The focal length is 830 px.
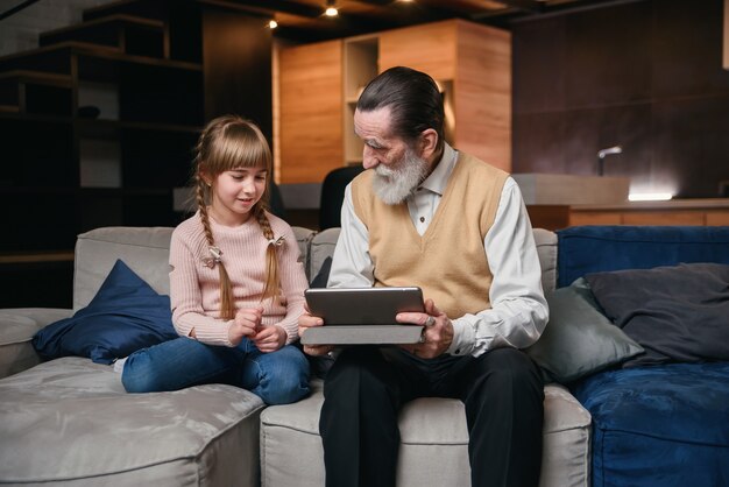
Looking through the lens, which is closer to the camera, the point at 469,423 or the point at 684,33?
the point at 469,423

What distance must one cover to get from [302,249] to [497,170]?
821 mm

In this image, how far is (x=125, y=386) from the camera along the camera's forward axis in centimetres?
207

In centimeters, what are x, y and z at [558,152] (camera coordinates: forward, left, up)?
(652, -152, 72)

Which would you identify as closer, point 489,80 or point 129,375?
point 129,375

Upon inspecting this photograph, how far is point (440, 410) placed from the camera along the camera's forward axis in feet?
6.08

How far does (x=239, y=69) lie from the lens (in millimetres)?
5664

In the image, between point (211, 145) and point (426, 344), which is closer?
point (426, 344)

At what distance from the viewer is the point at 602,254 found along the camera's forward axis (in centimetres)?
259

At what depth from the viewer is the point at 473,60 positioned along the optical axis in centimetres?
619

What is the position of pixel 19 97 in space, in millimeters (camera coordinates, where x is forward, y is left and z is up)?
(4516, 1874, 793)

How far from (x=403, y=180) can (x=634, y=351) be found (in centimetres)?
79

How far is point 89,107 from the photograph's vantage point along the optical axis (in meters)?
4.91

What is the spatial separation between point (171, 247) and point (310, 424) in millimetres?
678

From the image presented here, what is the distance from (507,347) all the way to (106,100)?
14.5ft

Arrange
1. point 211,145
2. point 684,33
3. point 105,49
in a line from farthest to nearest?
point 684,33
point 105,49
point 211,145

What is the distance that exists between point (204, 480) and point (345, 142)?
16.8 feet

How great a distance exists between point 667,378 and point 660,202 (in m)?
2.92

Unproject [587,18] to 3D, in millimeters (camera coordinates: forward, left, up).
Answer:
(6387, -1711, 1729)

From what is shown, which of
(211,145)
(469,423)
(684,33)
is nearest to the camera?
(469,423)

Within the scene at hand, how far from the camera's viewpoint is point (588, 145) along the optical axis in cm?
638

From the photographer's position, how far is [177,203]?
4.92 metres

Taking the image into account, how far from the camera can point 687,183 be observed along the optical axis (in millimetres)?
5918
